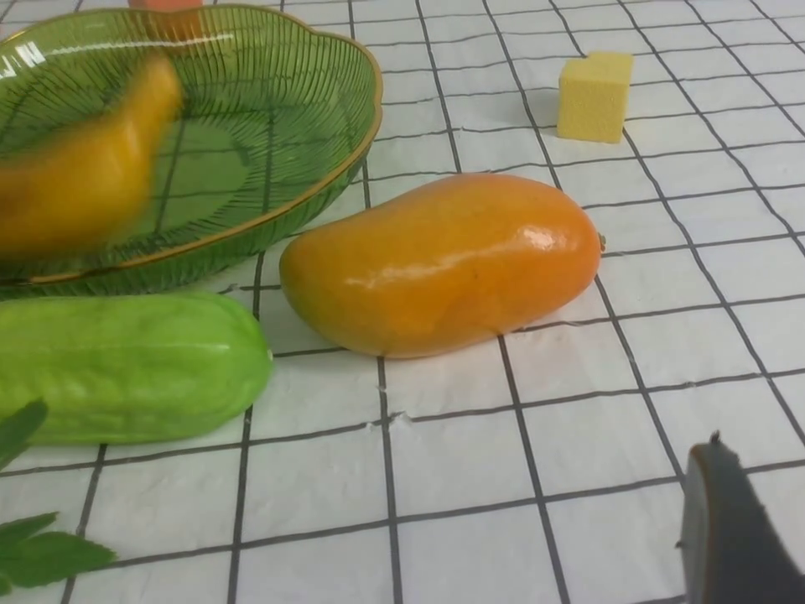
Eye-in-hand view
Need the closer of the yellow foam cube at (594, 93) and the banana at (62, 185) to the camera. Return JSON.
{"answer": "banana"}

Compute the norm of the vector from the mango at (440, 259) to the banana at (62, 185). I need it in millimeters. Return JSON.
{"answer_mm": 171}

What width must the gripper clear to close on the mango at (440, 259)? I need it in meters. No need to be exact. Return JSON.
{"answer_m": 0.06}

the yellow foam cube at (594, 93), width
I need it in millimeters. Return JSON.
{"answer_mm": 37}

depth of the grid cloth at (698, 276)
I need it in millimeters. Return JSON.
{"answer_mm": 333}

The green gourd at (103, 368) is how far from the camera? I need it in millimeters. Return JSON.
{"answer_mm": 237}

